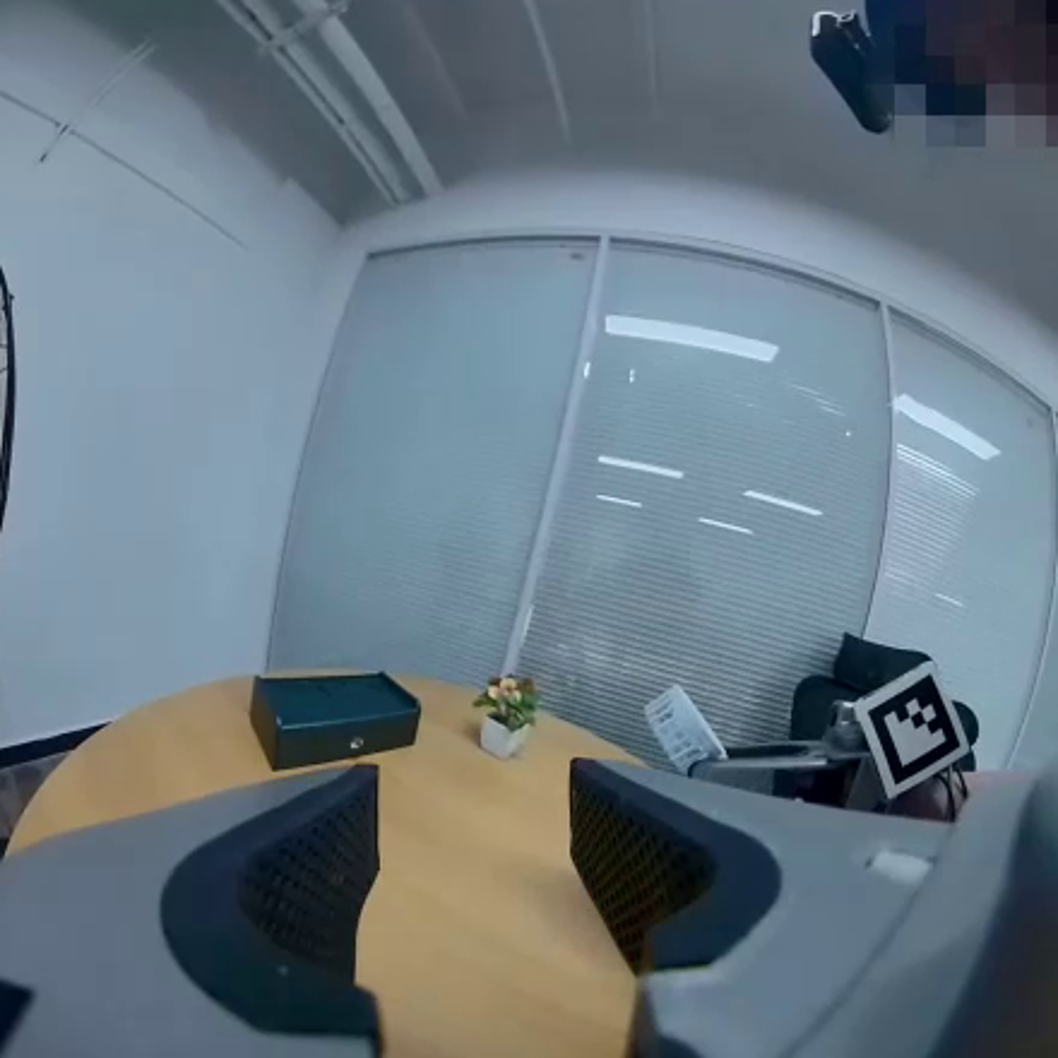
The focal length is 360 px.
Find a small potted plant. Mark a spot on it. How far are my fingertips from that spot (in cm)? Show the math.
Where the fingertips would meet: pixel (507, 744), depth ~ 11.0 cm
Small potted plant: pixel (510, 698), depth ~ 63.9 cm
Ahead = object depth - fingertip depth = 63.9 - 11.0 = 52.9 cm
Right of the fingertips ~ 4.3 cm
Down from the fingertips ~ 16.6 cm
Distance = sqrt(ahead**2 + right**2 + down**2) = sqrt(52.9**2 + 4.3**2 + 16.6**2) = 55.6 cm
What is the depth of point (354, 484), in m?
1.408
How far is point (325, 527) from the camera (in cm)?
145.1
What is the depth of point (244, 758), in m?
0.437
